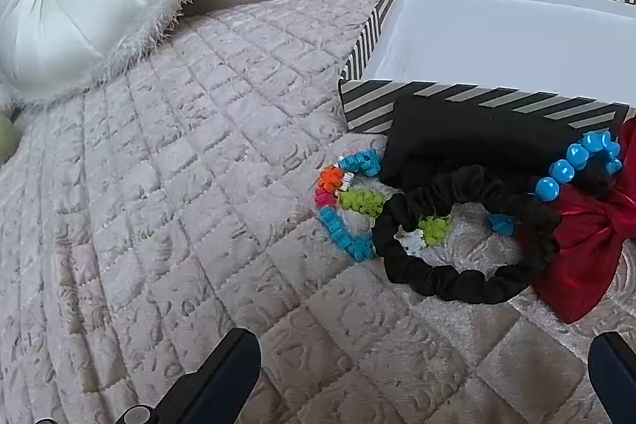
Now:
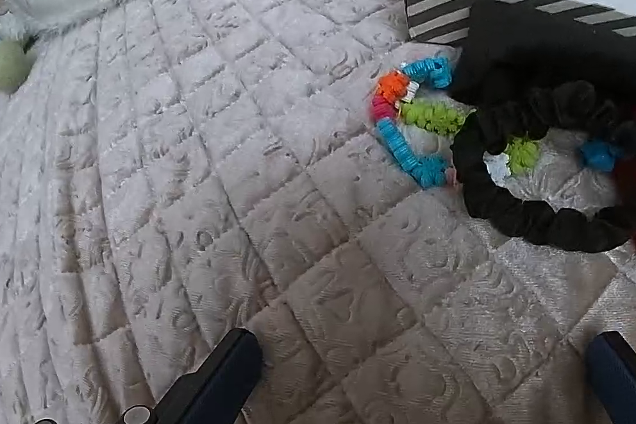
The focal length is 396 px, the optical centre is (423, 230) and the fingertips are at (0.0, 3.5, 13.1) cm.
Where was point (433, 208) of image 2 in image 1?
[363, 278]
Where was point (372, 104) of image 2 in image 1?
[316, 193]
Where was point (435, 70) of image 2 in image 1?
[365, 162]
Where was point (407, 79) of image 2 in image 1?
[342, 172]
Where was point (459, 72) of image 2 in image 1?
[384, 163]
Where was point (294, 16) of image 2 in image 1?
[254, 109]
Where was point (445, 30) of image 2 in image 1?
[376, 122]
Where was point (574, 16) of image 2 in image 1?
[479, 102]
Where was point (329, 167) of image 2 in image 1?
[283, 248]
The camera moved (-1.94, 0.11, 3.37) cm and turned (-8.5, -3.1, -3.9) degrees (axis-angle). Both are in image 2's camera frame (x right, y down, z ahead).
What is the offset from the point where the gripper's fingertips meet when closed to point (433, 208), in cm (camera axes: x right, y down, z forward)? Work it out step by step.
Match in image 1: (363, 278)
Lens distortion: small
With the camera's turn undone = (363, 278) rotated by (8.5, 3.1, 3.9) degrees = (384, 216)
Parallax in x = 384 - 433 = -49 px
Pixels from centre = 384 - 423 = -39 px
Depth = (focal length × move right - pixels from centre × move ahead) / parallax = (396 × (-1.94) - (-39) × 3.37) / (-49) = (-768.24 - (-131.43)) / (-49) = -636.81 / (-49) = 13.0 cm
Right of the camera = (x - centre x) × depth / focal length = (433 - 423) × 13.0 / 396 = 0.3 cm
Down from the camera = (y - centre y) × depth / focal length = (208 - 230) × 13.0 / 396 = -0.7 cm
Offset = (right, down, depth) - fingertips = (0.3, -0.7, 13.0) - (0.0, 3.5, 13.1) = (0.3, -4.2, -0.1) cm
Between the fingers? no
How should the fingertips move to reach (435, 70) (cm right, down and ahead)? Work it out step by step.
Match in image 1: (365, 162)
Lens distortion: small
With the camera's turn undone = (365, 162) rotated by (8.5, 3.1, 3.9) degrees = (392, 97)
Parallax in x = 392 - 435 = -43 px
Pixels from centre = 392 - 423 = -31 px
Depth = (focal length × move right - pixels from centre × move ahead) / parallax = (396 × (-1.94) - (-31) × 3.37) / (-43) = (-768.24 - (-104.47)) / (-43) = -663.77 / (-43) = 15.4 cm
Right of the camera ≈ 0.5 cm
Down from the camera ≈ -6.6 cm
Offset = (right, down, depth) - fingertips = (0.5, -6.6, 15.4) - (0.0, 3.5, 13.1) = (0.5, -10.1, 2.3) cm
Between the fingers? no
